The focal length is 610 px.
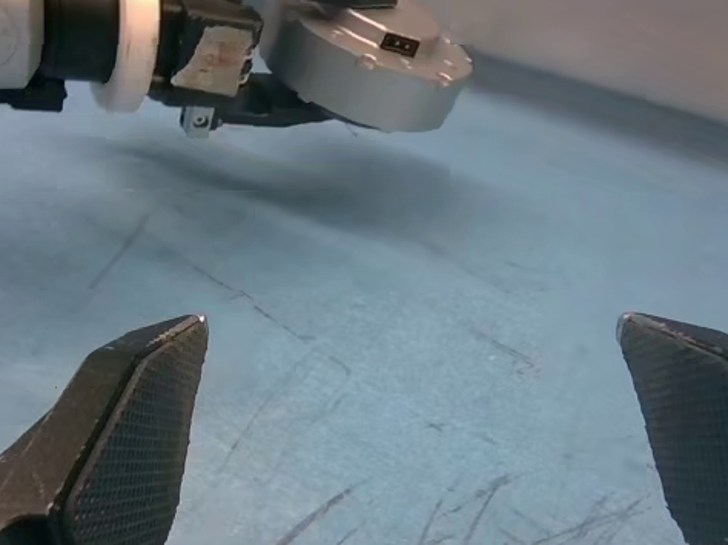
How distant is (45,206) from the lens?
0.26 metres

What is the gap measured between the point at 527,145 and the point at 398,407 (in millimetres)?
283

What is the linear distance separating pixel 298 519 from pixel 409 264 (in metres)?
0.14

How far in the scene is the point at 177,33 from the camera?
7.93 inches

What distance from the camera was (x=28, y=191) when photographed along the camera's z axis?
0.888 feet

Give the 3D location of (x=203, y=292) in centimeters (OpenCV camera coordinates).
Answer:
(-6.2, 0.8, 23.3)

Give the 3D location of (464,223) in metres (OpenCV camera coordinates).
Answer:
(0.051, -0.025, 0.312)

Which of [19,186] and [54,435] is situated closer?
[54,435]

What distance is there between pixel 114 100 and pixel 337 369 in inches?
4.79

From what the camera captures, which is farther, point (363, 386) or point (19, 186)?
point (19, 186)

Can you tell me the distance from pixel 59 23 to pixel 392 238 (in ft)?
0.53

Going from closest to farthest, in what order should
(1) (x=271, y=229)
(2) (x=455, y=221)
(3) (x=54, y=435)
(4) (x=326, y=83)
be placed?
(3) (x=54, y=435) < (4) (x=326, y=83) < (1) (x=271, y=229) < (2) (x=455, y=221)

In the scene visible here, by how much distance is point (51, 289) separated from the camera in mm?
220

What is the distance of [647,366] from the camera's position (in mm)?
97

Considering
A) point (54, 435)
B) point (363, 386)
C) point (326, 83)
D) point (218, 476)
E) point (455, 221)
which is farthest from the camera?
point (455, 221)

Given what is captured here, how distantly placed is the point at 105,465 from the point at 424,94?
0.719 feet

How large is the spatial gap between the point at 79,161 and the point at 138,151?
31 mm

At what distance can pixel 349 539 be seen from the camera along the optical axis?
161 mm

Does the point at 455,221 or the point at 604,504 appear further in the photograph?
the point at 455,221

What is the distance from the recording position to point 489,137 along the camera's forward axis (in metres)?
0.43

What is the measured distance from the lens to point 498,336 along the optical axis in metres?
0.24

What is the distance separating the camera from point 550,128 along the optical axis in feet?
1.52

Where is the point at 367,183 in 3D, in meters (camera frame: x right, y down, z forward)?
(0.002, -0.049, 0.332)
